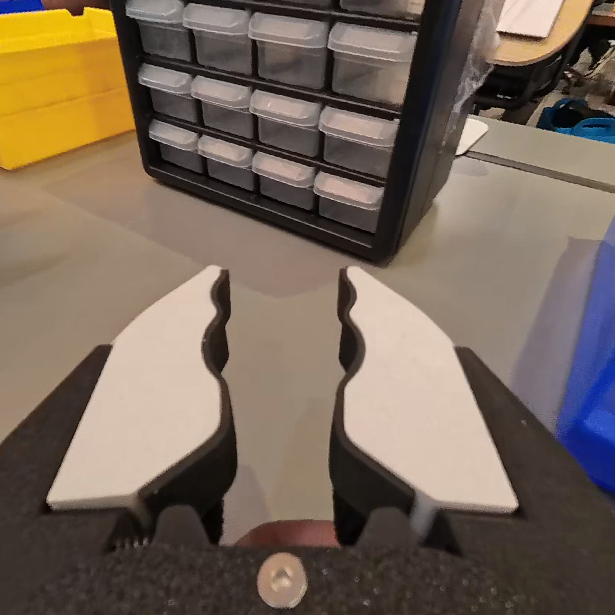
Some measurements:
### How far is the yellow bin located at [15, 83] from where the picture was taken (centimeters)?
35.9 centimeters

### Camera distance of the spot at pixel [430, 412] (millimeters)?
78 millimeters

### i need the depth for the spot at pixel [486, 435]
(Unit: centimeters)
7.4 centimeters

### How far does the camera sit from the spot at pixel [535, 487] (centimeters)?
6.6 centimeters

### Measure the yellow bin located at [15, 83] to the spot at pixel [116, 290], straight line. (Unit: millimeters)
256 millimeters

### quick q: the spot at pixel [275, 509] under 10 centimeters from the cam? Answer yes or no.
no

